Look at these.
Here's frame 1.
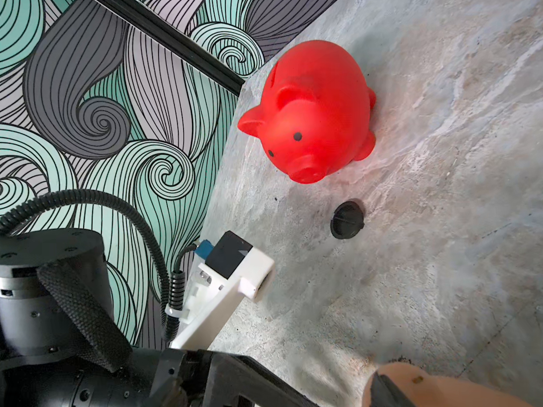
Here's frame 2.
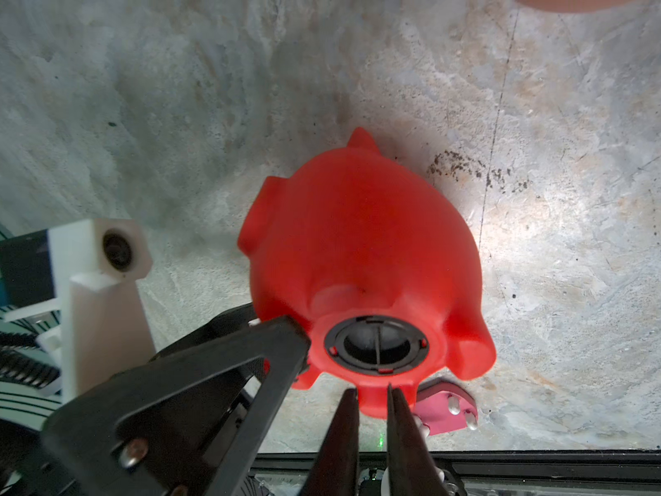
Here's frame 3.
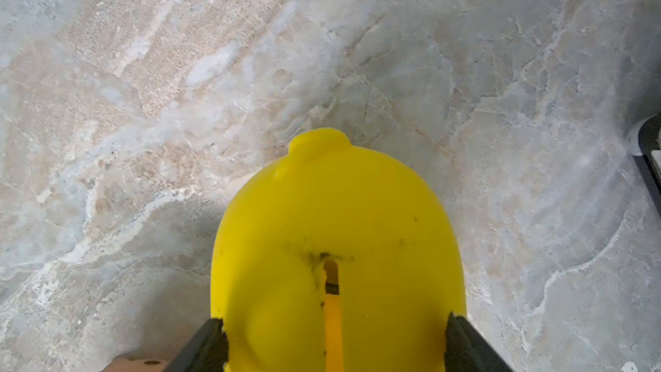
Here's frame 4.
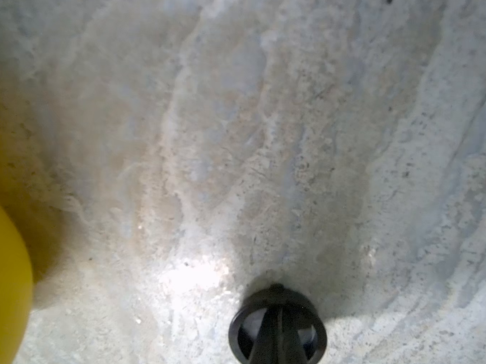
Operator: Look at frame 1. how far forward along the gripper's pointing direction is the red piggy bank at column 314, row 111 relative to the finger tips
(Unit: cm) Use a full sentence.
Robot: Projected onto the approach axis, the distance from the fingertips to the red piggy bank at column 314, row 111 comes to 18.0 cm.
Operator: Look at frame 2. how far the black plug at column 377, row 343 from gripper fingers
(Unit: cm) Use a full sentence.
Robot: The black plug at column 377, row 343 lies roughly 2.8 cm from the fingertips.
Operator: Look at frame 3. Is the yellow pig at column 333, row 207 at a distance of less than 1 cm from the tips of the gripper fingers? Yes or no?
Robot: No.
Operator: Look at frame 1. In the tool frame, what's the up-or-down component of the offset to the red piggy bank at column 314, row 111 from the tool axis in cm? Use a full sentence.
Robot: The vertical component of the red piggy bank at column 314, row 111's offset from the gripper axis, in the wrist image, is 7.4 cm up.
